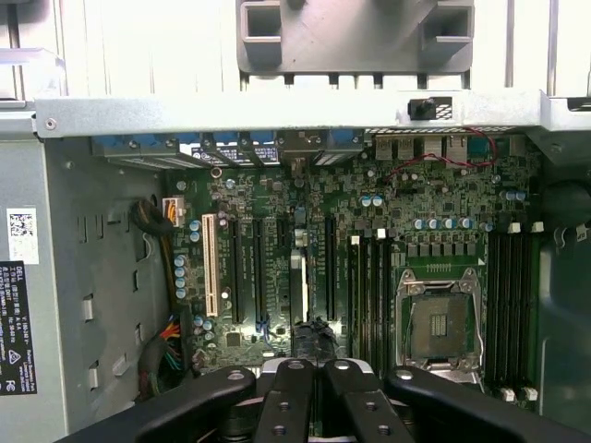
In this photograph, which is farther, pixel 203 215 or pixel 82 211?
pixel 203 215

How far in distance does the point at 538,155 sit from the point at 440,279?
0.449 ft

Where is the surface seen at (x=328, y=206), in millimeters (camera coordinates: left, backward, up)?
(-29, -312, 17)

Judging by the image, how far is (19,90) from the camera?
1.031 feet

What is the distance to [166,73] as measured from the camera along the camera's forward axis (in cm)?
32.0

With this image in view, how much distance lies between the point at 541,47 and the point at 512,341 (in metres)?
0.265

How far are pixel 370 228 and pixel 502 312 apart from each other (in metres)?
0.140

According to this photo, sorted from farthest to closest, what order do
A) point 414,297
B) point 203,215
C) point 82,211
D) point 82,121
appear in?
point 414,297
point 203,215
point 82,211
point 82,121

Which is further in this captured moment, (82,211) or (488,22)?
(488,22)

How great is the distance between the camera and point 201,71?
1.050 ft

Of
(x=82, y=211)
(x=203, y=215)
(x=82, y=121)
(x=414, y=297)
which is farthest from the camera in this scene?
(x=414, y=297)

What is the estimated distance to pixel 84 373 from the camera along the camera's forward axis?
190 millimetres

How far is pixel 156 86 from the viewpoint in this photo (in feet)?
1.051

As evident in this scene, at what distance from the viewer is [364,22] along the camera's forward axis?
12.36 inches

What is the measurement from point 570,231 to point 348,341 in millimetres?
201

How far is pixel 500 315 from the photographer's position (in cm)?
31.9

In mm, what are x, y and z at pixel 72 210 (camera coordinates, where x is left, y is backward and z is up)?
(113, -183, 8)

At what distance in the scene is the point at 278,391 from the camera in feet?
0.301

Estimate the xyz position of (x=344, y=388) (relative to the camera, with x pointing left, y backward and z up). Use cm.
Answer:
(-1.3, -9.6, -4.3)

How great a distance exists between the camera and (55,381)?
0.564 ft

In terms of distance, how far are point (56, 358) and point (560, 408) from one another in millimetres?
372

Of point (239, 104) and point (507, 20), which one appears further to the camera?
point (507, 20)

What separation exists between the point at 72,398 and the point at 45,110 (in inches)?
5.42
